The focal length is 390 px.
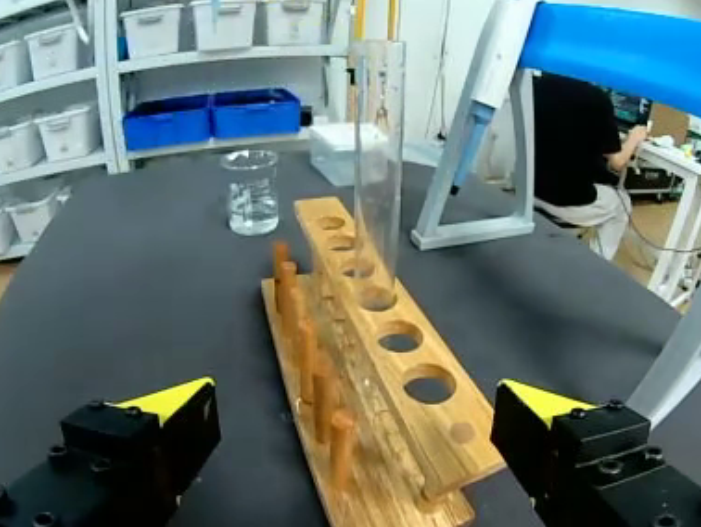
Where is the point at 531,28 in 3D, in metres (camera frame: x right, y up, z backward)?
(0.159, 0.205, -0.272)

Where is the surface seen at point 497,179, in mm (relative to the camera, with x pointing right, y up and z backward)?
(1149, 653, -2853)

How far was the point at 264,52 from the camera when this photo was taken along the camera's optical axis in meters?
1.561

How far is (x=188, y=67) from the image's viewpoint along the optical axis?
75.66 inches

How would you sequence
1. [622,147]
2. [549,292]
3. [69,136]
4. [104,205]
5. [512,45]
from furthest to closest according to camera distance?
[69,136]
[622,147]
[104,205]
[549,292]
[512,45]

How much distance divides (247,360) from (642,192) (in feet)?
11.877

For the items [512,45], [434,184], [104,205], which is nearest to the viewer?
[512,45]

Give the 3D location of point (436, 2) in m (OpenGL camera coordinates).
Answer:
(0.560, 1.703, -2.111)

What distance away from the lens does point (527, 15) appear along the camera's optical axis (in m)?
0.259

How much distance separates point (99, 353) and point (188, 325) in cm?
8.1

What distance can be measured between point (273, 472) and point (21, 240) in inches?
89.15

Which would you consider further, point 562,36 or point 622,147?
point 622,147

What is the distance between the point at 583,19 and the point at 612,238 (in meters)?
1.673

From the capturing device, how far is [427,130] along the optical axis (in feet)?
8.429

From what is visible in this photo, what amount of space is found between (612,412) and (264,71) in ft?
7.868

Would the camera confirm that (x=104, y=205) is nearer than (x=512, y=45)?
No

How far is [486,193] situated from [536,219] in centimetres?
9.8

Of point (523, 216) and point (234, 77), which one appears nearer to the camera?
point (523, 216)

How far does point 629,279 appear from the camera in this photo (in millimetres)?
365

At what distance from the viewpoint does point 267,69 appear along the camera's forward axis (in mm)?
2087

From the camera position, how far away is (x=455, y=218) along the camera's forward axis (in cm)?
48.6

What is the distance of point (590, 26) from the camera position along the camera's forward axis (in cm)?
21.6

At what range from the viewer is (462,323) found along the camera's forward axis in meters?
0.312
